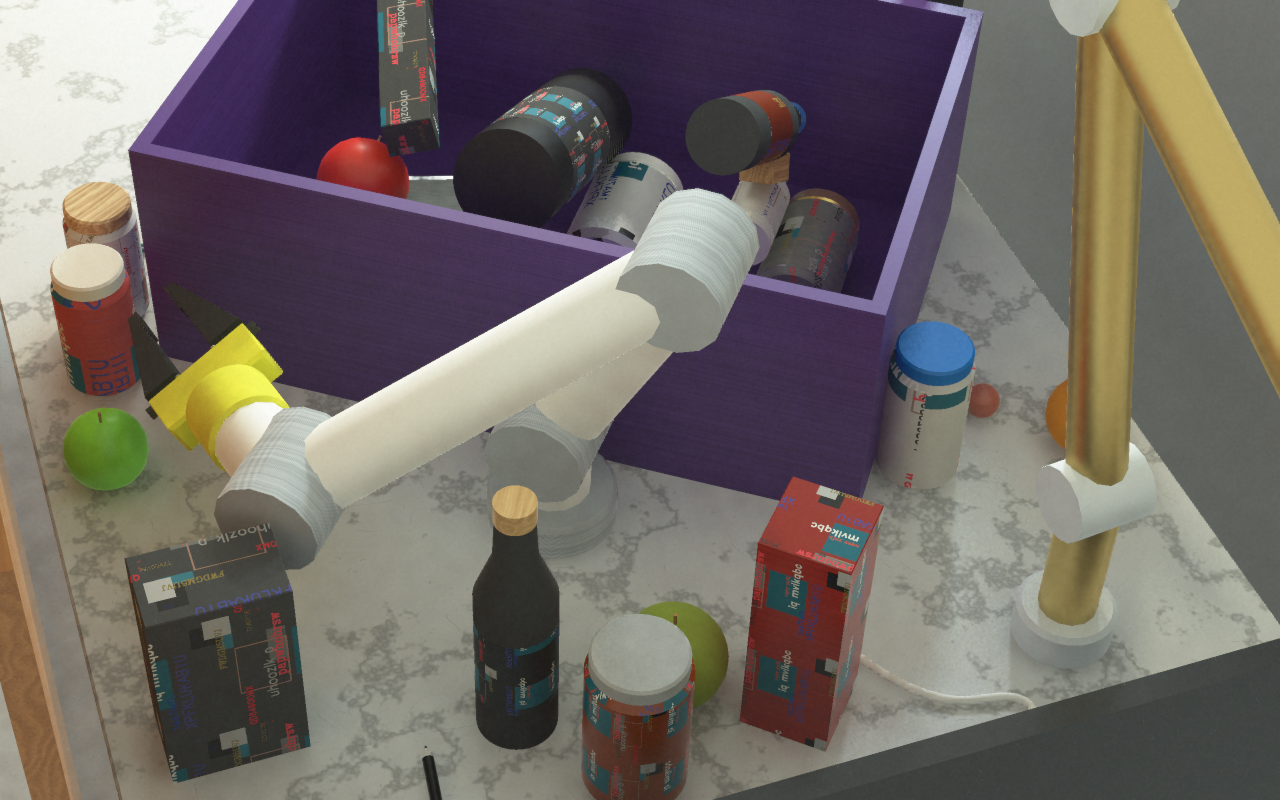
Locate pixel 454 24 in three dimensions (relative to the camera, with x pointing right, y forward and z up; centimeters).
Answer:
(-17.0, 209.2, 34.4)

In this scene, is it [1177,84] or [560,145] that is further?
[560,145]

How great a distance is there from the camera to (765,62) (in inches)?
79.58

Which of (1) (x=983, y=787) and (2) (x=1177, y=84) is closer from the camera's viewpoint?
(2) (x=1177, y=84)

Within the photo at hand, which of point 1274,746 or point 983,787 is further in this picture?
point 1274,746

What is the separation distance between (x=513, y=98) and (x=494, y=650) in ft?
2.368

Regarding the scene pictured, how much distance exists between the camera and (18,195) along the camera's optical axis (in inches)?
81.29

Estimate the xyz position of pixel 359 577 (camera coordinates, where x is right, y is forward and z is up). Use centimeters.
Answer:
(-21.6, 175.6, -13.7)

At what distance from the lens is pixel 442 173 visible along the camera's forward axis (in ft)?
6.894

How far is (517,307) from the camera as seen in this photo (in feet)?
5.786

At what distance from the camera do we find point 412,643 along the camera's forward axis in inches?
67.40

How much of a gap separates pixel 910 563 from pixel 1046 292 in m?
0.588

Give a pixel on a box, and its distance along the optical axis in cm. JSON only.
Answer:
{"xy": [220, 651], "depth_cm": 153.6}

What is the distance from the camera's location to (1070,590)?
1673mm

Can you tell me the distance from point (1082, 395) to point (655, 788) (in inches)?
15.78

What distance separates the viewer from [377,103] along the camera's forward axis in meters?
2.172

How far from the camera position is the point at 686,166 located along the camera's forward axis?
2120 millimetres

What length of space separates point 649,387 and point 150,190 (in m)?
0.421
